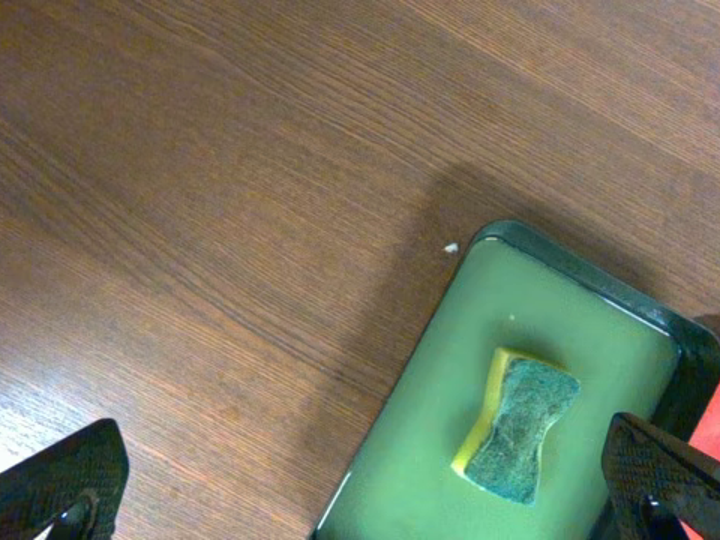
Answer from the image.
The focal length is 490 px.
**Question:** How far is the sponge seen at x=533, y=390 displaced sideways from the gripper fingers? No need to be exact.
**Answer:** 11 centimetres right

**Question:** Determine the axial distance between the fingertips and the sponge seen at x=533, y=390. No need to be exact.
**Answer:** ~19 centimetres

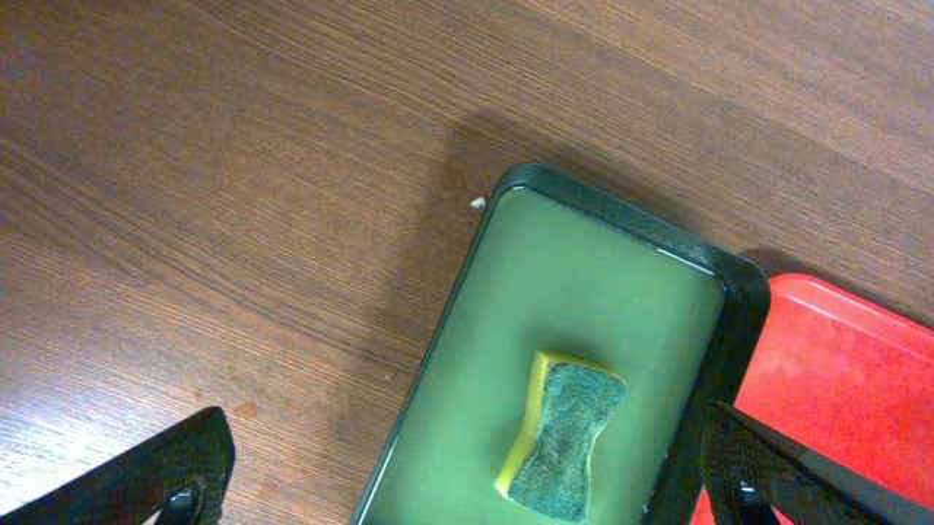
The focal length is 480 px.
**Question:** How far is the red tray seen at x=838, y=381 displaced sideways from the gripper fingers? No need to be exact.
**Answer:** 26 centimetres right

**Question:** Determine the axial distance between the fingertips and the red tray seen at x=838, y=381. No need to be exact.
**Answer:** ~20 centimetres

